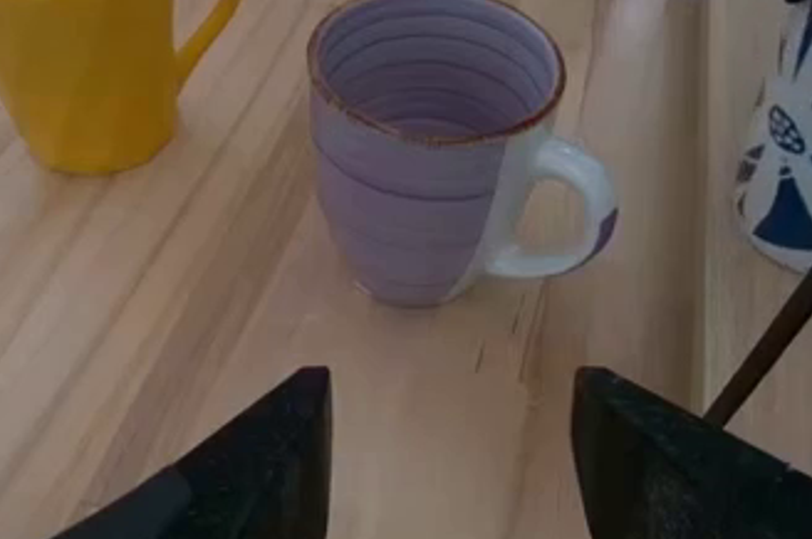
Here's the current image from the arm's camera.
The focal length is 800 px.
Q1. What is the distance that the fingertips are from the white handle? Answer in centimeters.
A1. 16.8 centimetres

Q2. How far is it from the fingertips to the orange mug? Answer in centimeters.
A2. 25.1 centimetres

